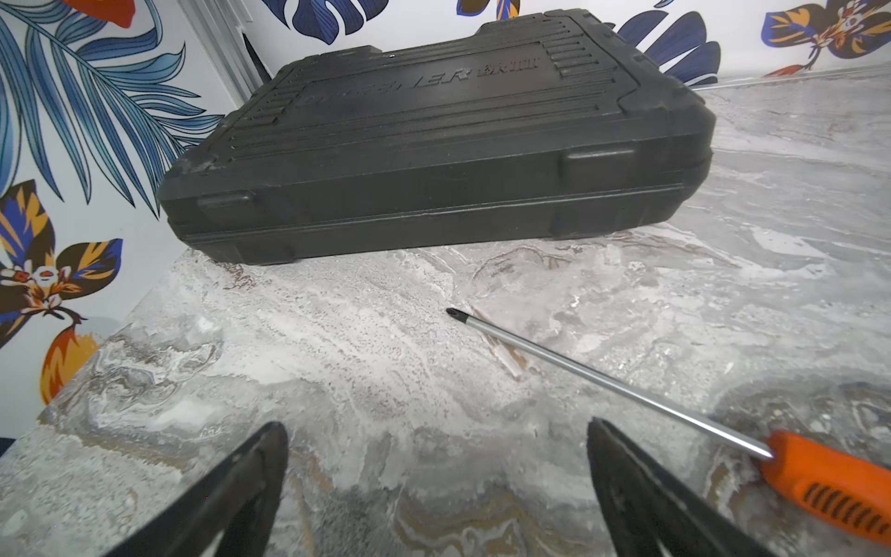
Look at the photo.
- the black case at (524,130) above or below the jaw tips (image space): Above.
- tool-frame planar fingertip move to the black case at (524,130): Right 5.1 centimetres, up 7.0 centimetres.
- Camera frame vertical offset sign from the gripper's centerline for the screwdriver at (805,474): Down.
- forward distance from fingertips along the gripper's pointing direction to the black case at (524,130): 13.5 centimetres.
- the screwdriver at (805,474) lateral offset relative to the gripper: Right 12.6 centimetres.
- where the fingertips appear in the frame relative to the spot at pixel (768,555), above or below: Above.
